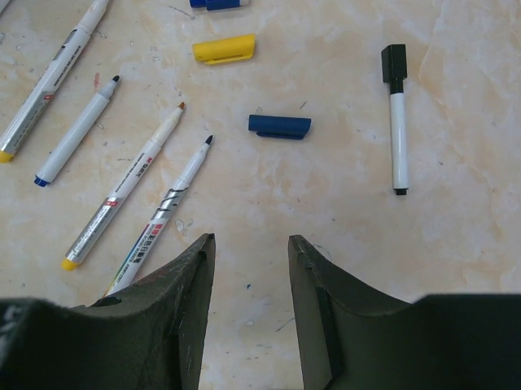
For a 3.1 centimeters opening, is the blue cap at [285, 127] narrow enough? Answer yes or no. yes
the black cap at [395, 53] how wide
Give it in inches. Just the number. 0.6
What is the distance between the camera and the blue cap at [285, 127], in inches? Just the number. 8.4
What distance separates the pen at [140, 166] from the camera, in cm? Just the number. 20.7
